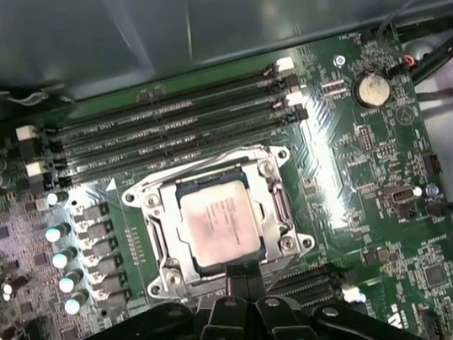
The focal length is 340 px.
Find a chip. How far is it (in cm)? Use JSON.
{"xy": [218, 217], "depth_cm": 19.2}
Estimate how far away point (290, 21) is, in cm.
17.0
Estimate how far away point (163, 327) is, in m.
0.093
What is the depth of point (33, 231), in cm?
19.1
